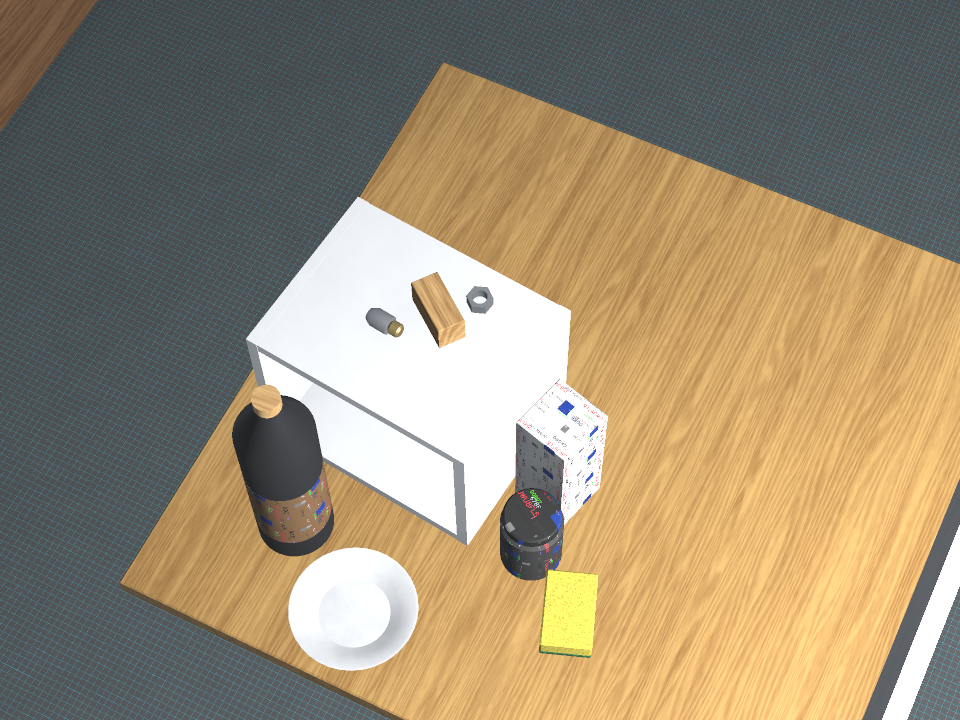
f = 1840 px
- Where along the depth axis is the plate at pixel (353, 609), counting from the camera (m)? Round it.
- About 2.1 m.
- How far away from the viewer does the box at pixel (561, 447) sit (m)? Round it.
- Maybe 2.0 m.
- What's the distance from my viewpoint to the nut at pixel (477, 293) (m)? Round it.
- Looks like 2.0 m.
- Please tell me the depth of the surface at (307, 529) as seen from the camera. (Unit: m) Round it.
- It's about 2.0 m away.
